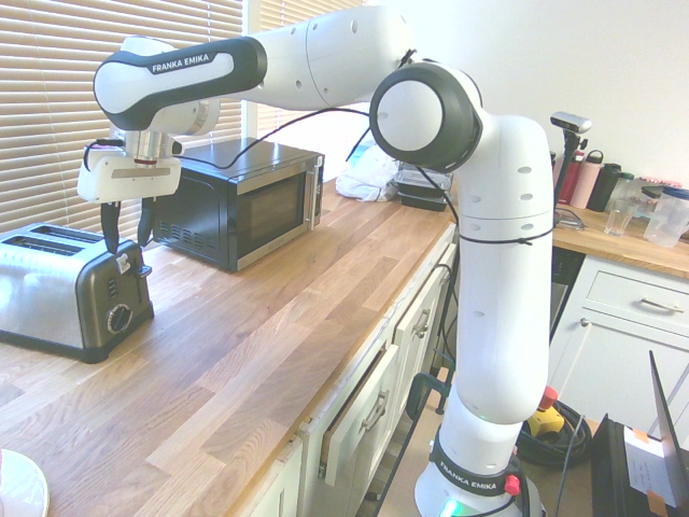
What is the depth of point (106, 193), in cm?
65.6
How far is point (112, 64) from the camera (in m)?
0.534
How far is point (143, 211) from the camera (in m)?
0.781
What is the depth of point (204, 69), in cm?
50.3
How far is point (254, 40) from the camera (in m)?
0.492
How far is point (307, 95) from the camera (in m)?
0.520
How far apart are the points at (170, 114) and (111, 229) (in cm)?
24.3
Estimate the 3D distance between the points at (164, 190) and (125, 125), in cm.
23.1
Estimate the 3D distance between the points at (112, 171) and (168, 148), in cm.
10.4
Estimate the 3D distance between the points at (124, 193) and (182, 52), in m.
0.285
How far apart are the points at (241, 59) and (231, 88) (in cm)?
3.6
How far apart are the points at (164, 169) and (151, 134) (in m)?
0.102
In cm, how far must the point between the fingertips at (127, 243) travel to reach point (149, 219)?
5.9
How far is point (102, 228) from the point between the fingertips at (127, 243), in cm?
6.1
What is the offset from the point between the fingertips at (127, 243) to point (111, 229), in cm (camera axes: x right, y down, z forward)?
0.4, -2.1, -6.0
